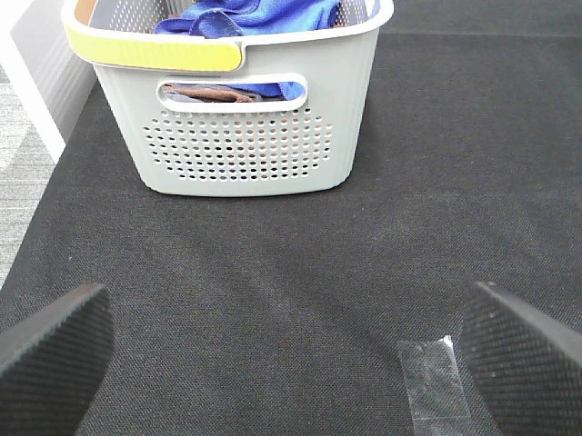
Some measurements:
How far do you reckon the surface at column 534, row 78 is from the surface at column 228, row 50?
(a) 13.7 centimeters
(b) 25.7 centimeters
(c) 48.0 centimeters
(d) 89.7 centimeters
(c)
Depth of the surface at column 424, row 423 from the viewer?
(a) 33.5 centimeters
(b) 56.3 centimeters
(a)
If I'm looking through this camera, how far away is the surface at column 489, row 60?
(a) 64.8 centimeters
(b) 36.6 centimeters
(c) 114.8 centimeters
(a)
